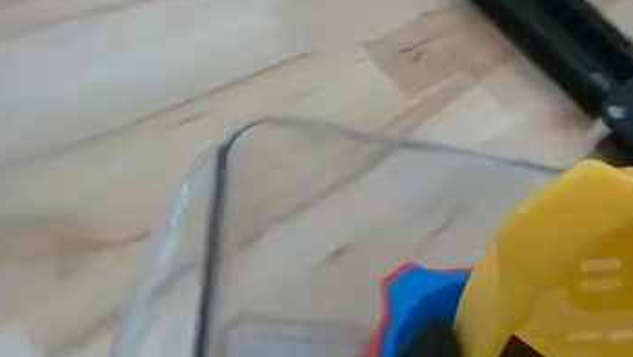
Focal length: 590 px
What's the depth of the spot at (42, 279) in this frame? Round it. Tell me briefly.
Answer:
About 0.22 metres from the camera.
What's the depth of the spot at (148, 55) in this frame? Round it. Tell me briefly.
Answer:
About 0.29 metres from the camera.
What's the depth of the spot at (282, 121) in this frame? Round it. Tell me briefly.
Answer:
About 0.29 metres from the camera.
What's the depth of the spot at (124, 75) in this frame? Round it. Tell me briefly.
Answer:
About 0.28 metres from the camera.
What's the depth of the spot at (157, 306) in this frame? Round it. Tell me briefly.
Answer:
About 0.23 metres from the camera.
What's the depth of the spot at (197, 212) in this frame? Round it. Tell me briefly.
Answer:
About 0.25 metres from the camera.
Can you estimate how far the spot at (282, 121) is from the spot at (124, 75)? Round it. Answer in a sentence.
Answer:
It comes to 0.07 metres.
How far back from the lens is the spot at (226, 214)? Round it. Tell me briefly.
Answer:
0.26 metres, roughly.
